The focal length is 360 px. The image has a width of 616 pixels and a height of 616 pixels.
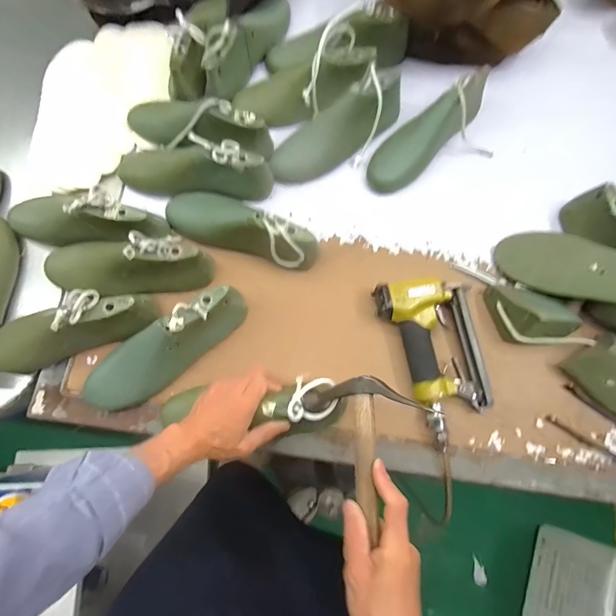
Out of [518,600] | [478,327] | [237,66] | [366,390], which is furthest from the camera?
[518,600]

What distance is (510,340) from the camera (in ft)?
1.725

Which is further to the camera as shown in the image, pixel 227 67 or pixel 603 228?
pixel 227 67

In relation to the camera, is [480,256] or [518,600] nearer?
[480,256]

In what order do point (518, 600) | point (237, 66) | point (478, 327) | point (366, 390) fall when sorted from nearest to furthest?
point (366, 390) → point (478, 327) → point (237, 66) → point (518, 600)

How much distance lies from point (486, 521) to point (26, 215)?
4.651 ft

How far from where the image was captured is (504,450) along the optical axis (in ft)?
1.620

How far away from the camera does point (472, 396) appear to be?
49.5 centimetres

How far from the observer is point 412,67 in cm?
66.3

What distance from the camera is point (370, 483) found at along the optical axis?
0.351m

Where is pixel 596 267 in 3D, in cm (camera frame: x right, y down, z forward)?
(38.3, -5.3, 48.1)

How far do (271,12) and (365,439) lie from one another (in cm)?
71.6

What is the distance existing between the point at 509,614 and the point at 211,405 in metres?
1.235

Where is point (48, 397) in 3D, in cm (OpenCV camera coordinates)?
(-38.0, 13.0, 52.9)

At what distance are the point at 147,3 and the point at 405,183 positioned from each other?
0.542 m

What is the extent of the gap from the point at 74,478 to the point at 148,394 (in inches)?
7.46

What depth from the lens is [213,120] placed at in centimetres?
54.1

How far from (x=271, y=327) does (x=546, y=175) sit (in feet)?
1.674

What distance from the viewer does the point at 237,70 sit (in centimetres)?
60.5

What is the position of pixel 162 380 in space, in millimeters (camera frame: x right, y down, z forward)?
(-206, 102, 512)

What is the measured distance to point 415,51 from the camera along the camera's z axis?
64.5 centimetres

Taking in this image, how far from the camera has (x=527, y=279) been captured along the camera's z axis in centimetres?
52.6
